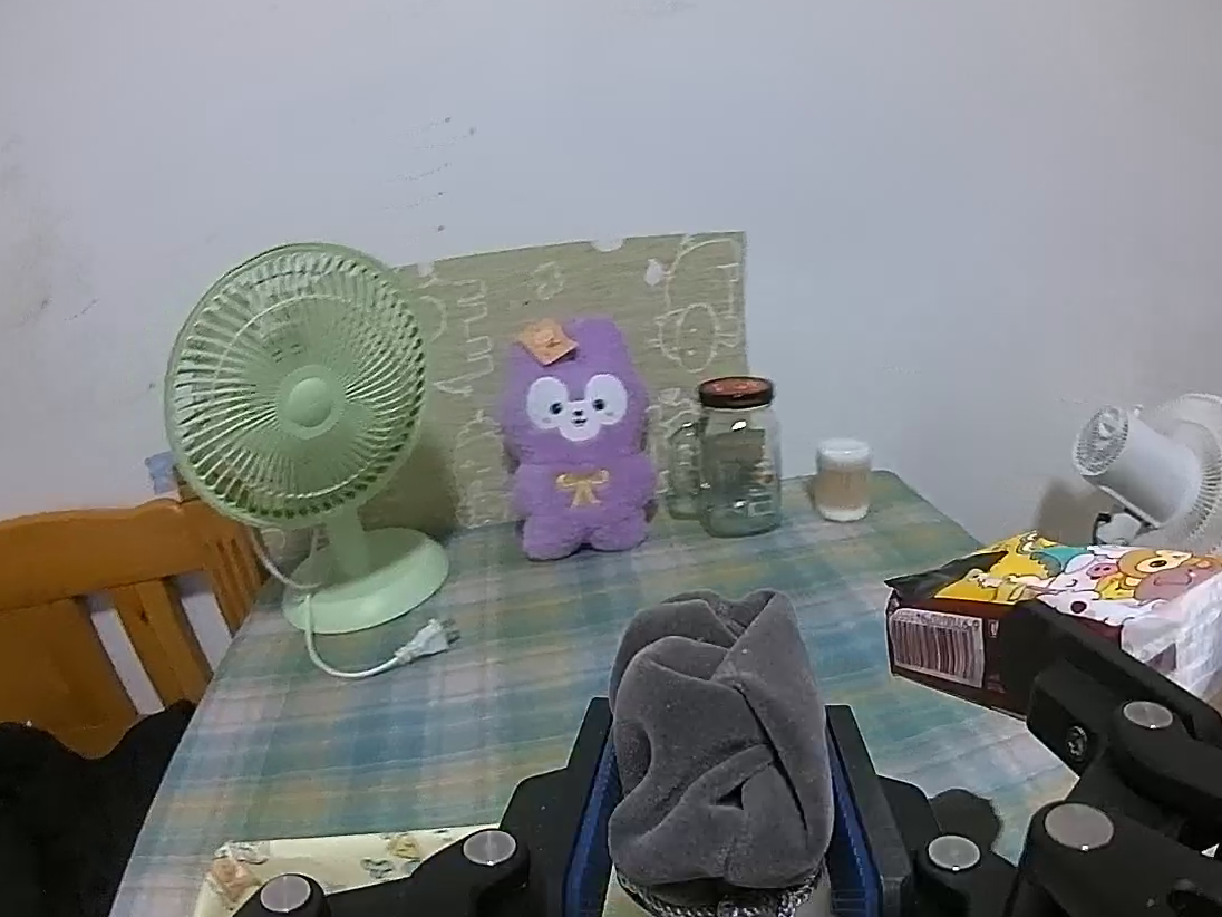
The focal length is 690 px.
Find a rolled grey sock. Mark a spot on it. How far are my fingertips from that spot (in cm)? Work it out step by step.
Where the fingertips would meet: at (712, 720), depth ≈ 13.1 cm
Rolled grey sock: at (719, 755), depth ≈ 8.8 cm
Forward = object depth - fingertip depth = 8.8 - 13.1 = -4.3 cm
Right of the fingertips ≈ 0.1 cm
Down from the fingertips ≈ -0.6 cm
Distance = sqrt(forward^2 + right^2 + down^2) = sqrt((-4.3)^2 + 0.1^2 + (-0.6)^2) = 4.3 cm
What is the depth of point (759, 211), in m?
0.649
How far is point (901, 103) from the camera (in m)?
0.626
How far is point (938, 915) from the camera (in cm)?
6.4
